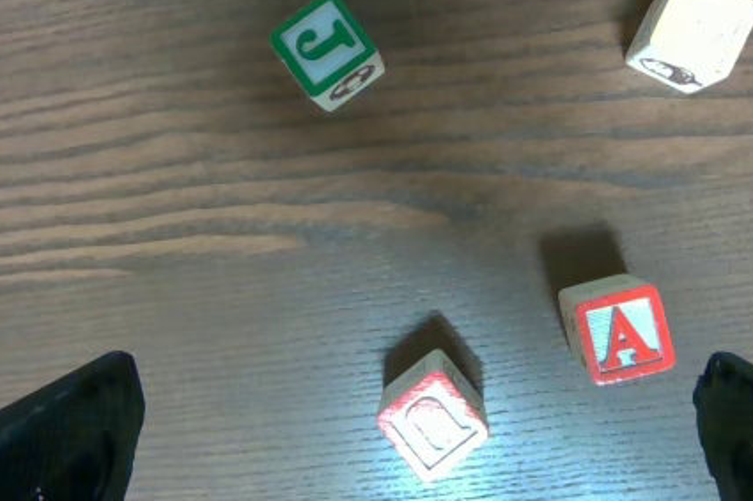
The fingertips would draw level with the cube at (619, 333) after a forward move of 3.3 inches.
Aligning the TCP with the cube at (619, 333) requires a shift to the right.
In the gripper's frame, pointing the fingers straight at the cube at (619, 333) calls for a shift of 2.8 inches to the right and 2.4 inches down.
